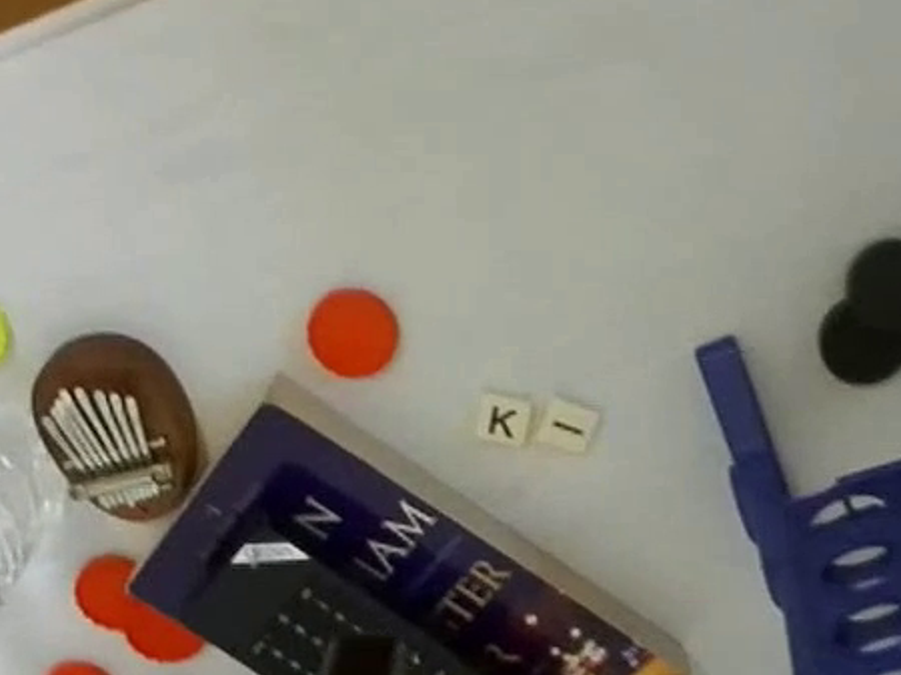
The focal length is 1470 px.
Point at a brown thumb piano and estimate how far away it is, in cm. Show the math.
Pixel: (113, 427)
Endpoints: (70, 343), (169, 513)
Size in pixels = sqrt((169 - 70)**2 + (513 - 343)**2) = 197 px
Actual size ~ 7.0 cm
Distance = focal length * actual size / size in pixels = 1470 * 7.0 / 197 = 52.2 cm
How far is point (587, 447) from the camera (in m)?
0.542
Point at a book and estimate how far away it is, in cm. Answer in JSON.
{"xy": [521, 591], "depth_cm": 54.8}
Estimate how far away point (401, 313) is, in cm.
52.0
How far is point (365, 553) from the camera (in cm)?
53.5
